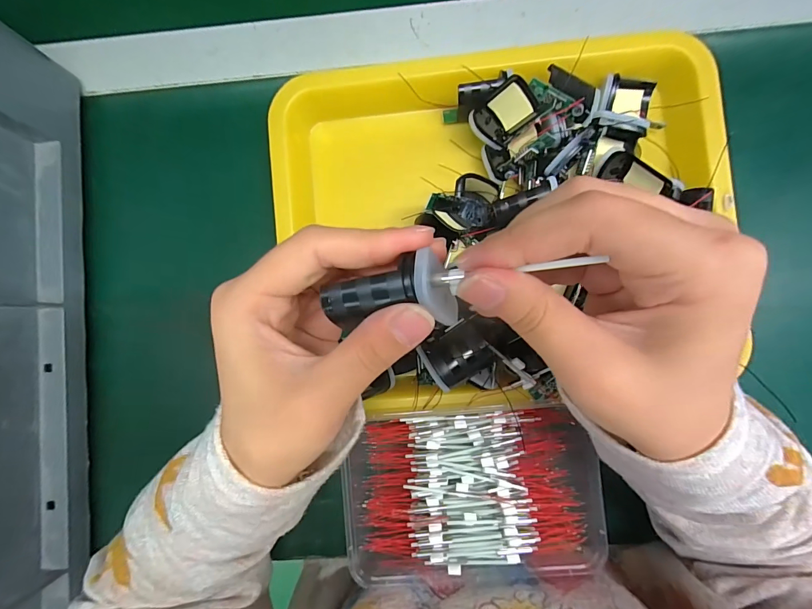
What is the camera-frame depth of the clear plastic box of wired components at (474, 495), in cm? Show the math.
Edge pixels: (343, 495), (601, 495)
Physical size across the line of sight ~ 18.2 cm
Size in the image = 601 - 343 = 258 px
Focal length ~ 380 px
Distance from the camera = focal length * physical size / size in the image = 380 * 18.2 / 258 = 26.8 cm
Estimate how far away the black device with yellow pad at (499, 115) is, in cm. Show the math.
Edge pixels: (478, 138), (531, 91)
Physical size across the line of sight ~ 5.2 cm
Size in the image = sqrt((531 - 478)**2 + (138 - 91)**2) = 71 px
Distance from the camera = focal length * physical size / size in the image = 380 * 5.2 / 71 = 27.8 cm
